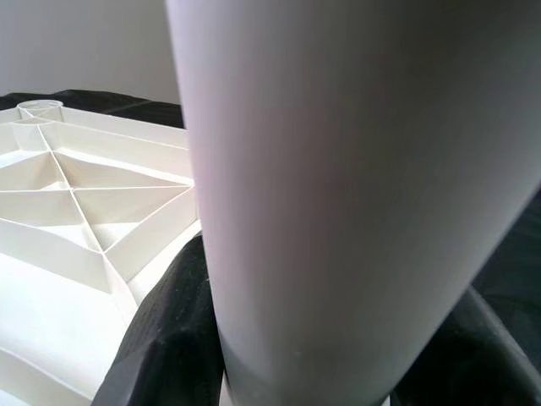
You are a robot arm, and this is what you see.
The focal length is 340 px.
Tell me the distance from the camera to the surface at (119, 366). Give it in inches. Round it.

2 inches.

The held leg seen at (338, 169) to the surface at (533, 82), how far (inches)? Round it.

1 inch.

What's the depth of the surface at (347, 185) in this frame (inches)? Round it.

2 inches.

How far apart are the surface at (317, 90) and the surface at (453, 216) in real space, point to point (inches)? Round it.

1 inch.

